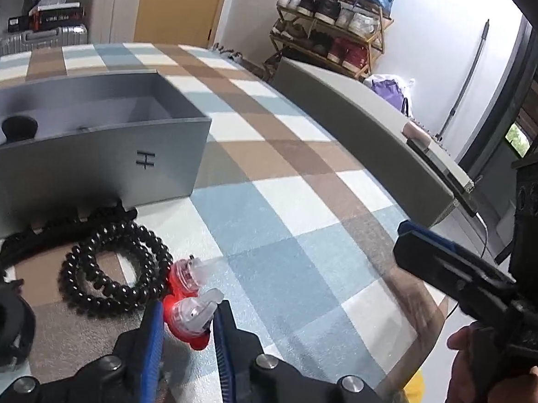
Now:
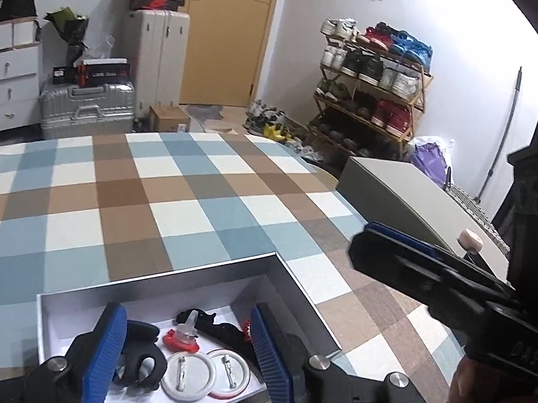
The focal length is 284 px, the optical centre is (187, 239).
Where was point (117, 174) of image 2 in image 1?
[46, 69]
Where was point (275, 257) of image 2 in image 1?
[156, 73]
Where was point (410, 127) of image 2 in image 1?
[367, 64]
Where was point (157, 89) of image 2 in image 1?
[111, 32]
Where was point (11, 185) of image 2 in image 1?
out of view
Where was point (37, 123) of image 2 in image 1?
out of view
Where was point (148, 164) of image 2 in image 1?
[76, 61]
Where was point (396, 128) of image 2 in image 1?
[352, 64]
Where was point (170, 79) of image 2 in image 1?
[124, 21]
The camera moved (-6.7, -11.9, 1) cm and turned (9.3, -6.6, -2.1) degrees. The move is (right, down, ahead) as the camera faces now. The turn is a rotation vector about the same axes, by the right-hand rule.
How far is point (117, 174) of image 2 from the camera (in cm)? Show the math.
In image 1: (46, 69)
Lens distortion: too large to triangulate
Estimated depth: about 39.6 cm
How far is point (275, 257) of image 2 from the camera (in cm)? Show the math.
In image 1: (156, 73)
Lens distortion: too large to triangulate
Estimated depth: about 22.1 cm
